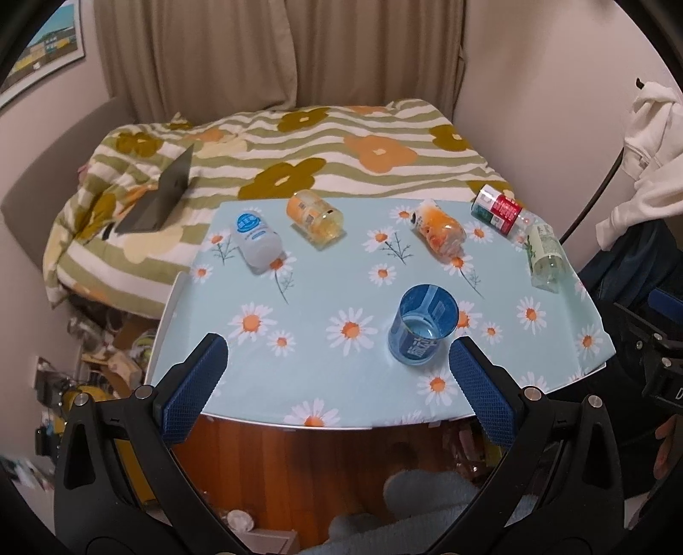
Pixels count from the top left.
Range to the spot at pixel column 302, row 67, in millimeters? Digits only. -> 1175
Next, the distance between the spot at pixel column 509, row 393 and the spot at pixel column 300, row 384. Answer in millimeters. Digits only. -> 261
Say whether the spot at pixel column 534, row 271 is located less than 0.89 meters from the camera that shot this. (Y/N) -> Y.
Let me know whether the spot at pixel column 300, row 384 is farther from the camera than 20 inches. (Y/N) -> N.
